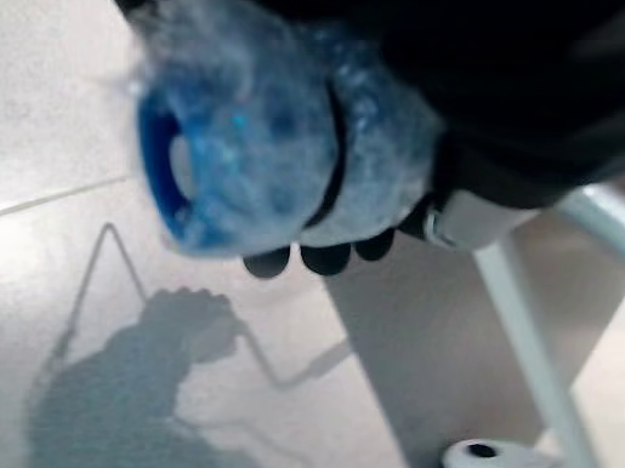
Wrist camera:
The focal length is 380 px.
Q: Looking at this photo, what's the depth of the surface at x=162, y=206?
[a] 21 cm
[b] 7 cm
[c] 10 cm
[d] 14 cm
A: c
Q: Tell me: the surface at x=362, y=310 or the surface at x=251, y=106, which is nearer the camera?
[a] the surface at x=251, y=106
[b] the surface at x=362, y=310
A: a
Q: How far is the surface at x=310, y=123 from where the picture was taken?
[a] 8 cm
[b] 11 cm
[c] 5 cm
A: a
